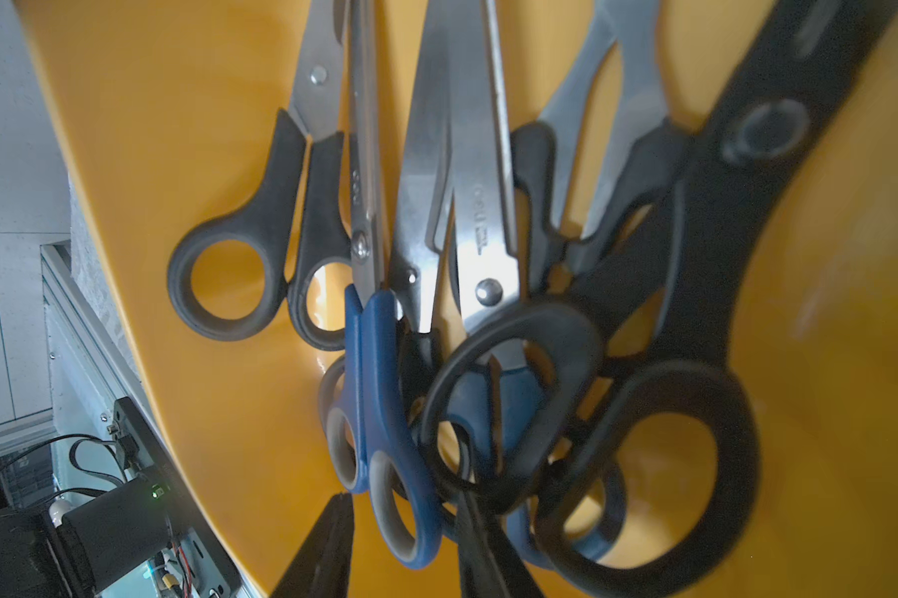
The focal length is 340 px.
lateral and vertical gripper move to the blue-handled scissors at (381, 392) (cm; count right and down as positive) = -0.8, -2.6
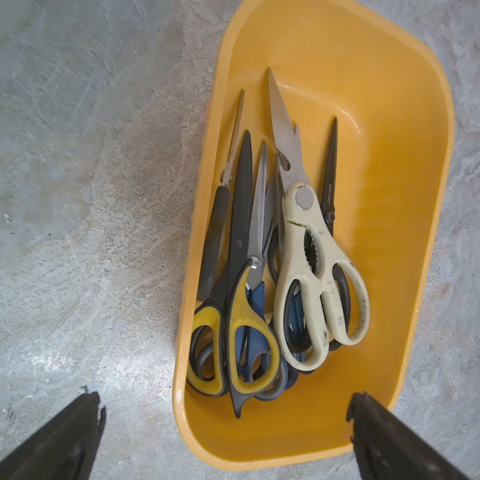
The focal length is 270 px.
lateral and vertical gripper move to the yellow storage box at (435, 124) (cm; count right and down as positive) = +13.3, -7.8
